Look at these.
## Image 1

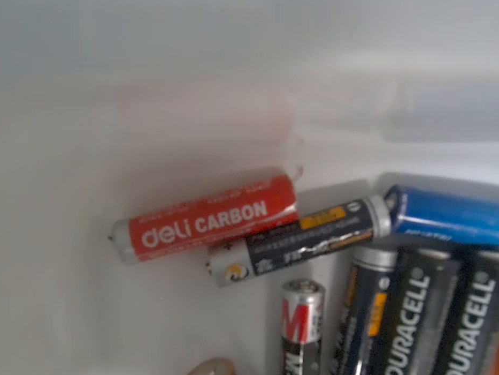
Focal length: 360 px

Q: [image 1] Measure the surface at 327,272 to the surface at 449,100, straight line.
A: Approximately 5 cm.
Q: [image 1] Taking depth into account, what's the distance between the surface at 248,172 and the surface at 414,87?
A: Approximately 4 cm.
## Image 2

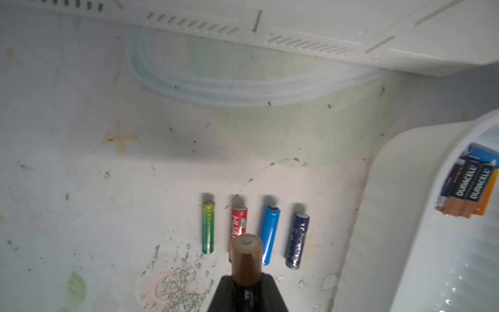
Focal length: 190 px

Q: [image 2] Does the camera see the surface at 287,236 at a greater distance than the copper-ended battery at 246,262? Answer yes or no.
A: Yes.
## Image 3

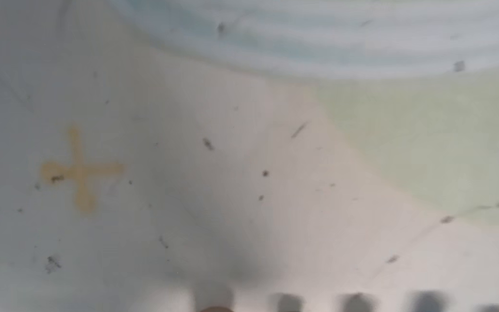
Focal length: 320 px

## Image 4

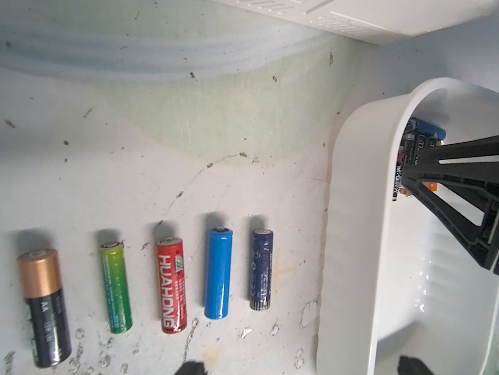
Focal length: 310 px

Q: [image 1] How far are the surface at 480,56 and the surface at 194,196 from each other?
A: Approximately 7 cm.
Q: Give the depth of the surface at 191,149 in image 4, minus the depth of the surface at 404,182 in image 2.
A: 5 cm.
